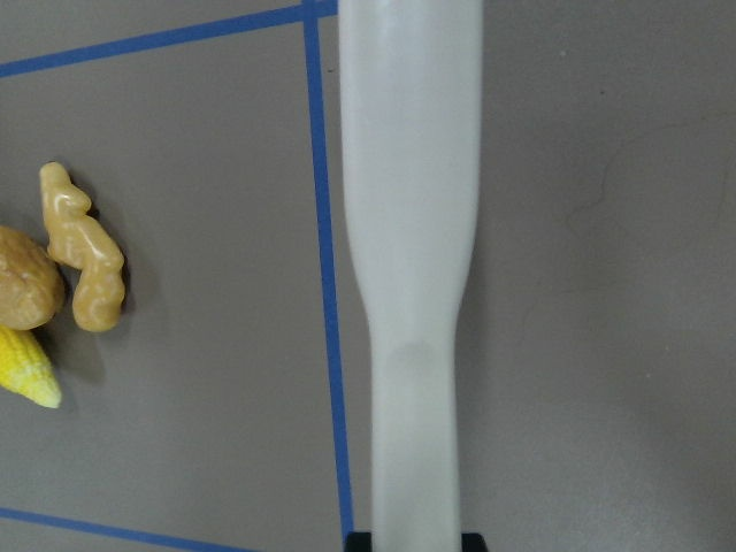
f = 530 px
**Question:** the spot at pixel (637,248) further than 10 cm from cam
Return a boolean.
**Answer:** true

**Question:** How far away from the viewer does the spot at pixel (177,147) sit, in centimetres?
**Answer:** It's roughly 38.6 cm from the lens.

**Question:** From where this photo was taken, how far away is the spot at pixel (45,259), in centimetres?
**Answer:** 42.3 cm from the camera.

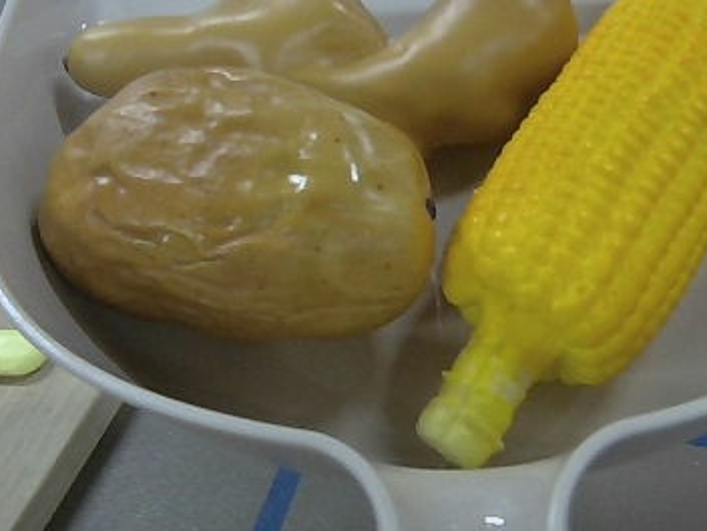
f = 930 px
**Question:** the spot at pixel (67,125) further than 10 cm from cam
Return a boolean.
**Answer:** true

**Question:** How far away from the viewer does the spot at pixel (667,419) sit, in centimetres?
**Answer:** It's roughly 13.0 cm from the lens.

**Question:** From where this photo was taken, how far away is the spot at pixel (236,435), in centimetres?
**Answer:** 13.6 cm from the camera.

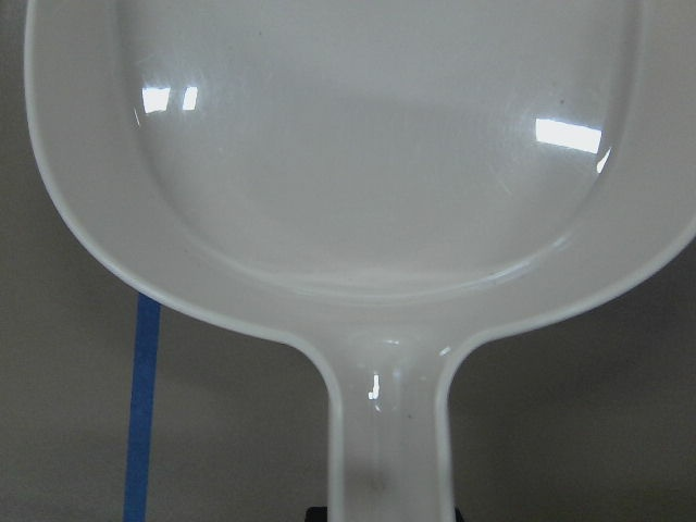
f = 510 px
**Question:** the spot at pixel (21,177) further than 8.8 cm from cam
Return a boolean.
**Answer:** true

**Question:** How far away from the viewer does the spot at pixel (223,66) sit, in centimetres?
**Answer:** It's roughly 20.0 cm from the lens.

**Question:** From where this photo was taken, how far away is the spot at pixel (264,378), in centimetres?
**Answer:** 21.7 cm from the camera.

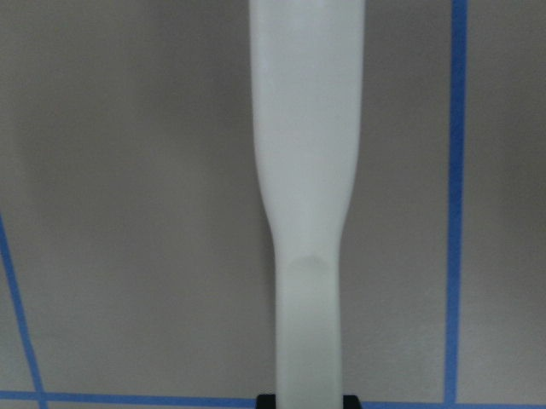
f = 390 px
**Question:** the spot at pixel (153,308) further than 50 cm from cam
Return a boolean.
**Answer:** false

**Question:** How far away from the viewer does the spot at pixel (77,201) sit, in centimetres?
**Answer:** It's roughly 34.2 cm from the lens.

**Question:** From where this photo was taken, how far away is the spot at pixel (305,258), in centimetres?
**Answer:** 12.5 cm from the camera.

